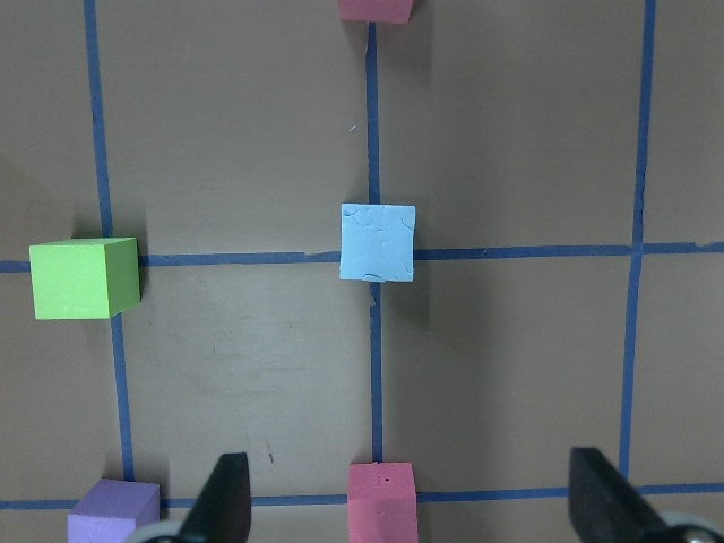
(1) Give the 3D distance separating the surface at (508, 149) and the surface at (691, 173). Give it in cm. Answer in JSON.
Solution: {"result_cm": 16.8}
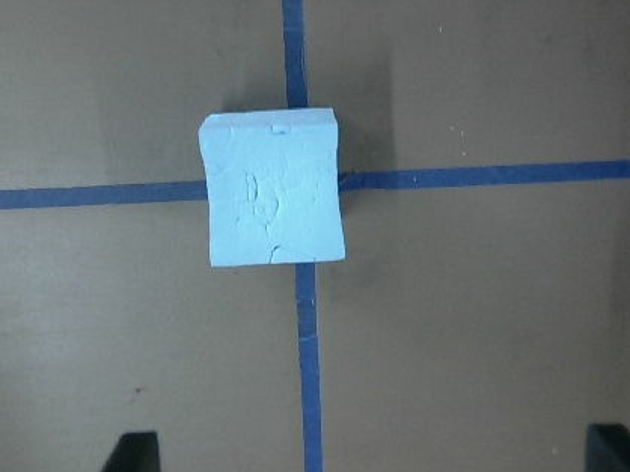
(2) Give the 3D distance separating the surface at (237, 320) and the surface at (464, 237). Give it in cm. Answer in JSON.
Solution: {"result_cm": 12.7}
